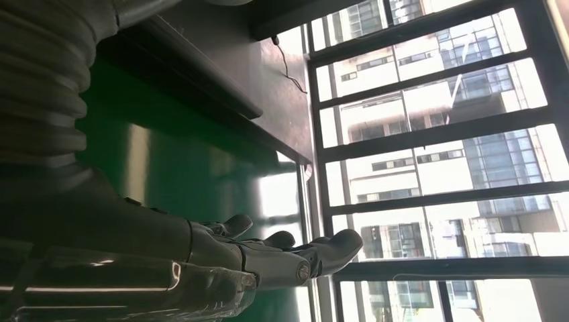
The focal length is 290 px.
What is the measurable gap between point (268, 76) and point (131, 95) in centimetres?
29.7

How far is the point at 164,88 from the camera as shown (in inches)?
15.02

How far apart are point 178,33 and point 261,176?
0.340 metres

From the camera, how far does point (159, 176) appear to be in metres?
0.357

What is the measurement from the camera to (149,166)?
345 millimetres

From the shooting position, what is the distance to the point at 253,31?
0.483 metres

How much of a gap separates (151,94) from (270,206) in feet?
1.133

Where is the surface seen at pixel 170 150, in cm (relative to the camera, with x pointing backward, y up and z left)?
(-38.0, 1.9, 14.9)

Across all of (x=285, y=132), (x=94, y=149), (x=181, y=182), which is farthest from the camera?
(x=285, y=132)

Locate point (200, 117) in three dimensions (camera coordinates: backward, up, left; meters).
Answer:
(-0.445, 0.074, 0.127)

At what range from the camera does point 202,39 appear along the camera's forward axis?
1.171 ft

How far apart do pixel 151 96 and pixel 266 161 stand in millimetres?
311

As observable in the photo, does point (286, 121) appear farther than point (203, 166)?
Yes

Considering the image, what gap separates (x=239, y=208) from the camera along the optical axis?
514mm

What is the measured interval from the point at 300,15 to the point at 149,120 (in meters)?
0.287

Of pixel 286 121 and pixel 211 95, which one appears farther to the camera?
pixel 286 121

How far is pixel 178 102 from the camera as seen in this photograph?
15.90 inches

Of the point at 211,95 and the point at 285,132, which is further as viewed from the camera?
the point at 285,132

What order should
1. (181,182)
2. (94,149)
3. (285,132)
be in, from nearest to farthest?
(94,149) → (181,182) → (285,132)

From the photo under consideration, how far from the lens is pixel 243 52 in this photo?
448 millimetres

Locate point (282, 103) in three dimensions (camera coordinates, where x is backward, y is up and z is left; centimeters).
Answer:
(-63.7, 13.5, 0.1)

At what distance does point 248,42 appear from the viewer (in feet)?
1.536

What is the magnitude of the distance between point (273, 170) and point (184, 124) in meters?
0.285
